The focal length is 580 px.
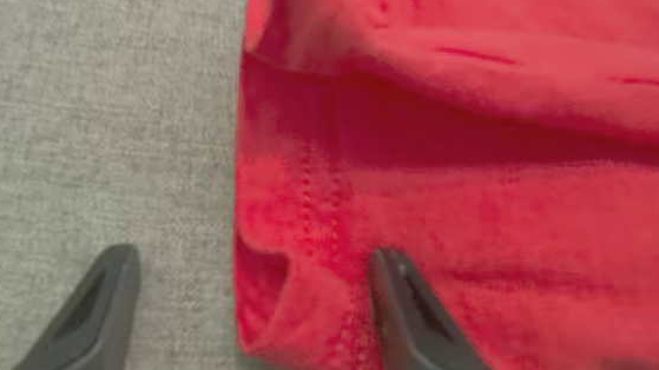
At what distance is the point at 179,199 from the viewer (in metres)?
0.104

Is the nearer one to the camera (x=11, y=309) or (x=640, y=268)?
(x=11, y=309)

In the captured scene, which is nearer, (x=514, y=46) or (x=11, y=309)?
(x=11, y=309)

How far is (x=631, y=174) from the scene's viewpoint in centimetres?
11.6

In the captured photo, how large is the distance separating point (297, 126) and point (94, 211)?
44 mm

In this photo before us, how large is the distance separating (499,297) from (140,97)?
3.12 inches

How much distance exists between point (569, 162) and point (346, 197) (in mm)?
42

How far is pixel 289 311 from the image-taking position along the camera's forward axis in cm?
9.1

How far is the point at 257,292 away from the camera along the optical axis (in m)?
0.097

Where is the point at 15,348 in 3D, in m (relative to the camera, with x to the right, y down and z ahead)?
(-0.047, 0.025, 0.080)

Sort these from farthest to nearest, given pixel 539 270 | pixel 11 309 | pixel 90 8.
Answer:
1. pixel 90 8
2. pixel 539 270
3. pixel 11 309

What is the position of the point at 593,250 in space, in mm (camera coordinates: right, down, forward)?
(46, 12, 109)

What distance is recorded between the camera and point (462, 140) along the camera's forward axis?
117 mm

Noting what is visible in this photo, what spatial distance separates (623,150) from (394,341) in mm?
62

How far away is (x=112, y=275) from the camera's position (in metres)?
0.085

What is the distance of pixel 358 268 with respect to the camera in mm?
105

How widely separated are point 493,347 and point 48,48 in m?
0.107

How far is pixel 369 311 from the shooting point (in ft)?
0.326

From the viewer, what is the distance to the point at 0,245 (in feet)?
0.292

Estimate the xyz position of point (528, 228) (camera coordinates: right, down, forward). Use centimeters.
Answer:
(3.6, 0.8, 11.0)

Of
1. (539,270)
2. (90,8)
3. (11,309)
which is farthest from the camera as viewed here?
(90,8)

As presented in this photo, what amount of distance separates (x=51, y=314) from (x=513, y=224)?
0.082m

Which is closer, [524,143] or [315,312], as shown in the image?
[315,312]
